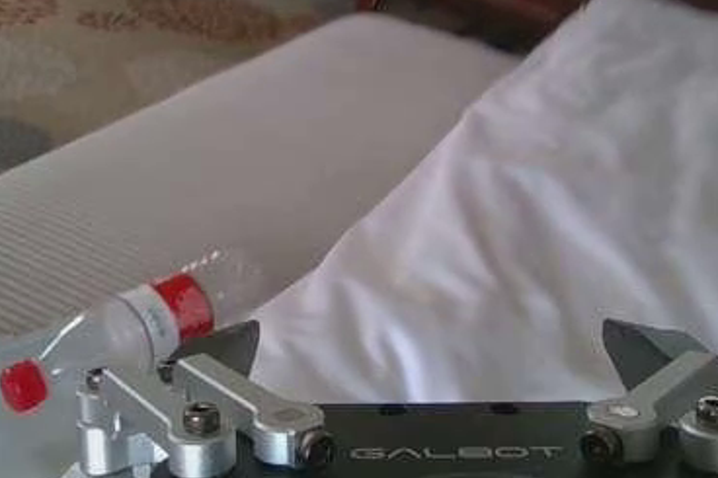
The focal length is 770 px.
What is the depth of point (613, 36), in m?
1.226
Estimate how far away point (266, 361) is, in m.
0.380
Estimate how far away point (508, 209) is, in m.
0.588
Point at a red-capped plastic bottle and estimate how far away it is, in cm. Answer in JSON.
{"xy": [143, 324], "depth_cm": 55.7}
